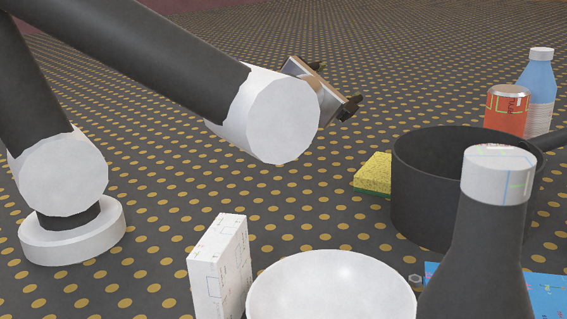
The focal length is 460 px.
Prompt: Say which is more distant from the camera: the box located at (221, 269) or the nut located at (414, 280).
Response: nut

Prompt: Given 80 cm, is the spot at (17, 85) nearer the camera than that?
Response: yes

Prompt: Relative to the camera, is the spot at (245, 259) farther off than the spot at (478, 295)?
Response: yes

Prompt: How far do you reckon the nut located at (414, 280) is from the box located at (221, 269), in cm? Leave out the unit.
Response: 21.3

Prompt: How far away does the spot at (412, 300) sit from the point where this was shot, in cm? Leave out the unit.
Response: 40.3

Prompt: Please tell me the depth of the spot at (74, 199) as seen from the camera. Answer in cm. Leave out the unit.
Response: 51.7

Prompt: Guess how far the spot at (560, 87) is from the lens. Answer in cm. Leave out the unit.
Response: 106.0

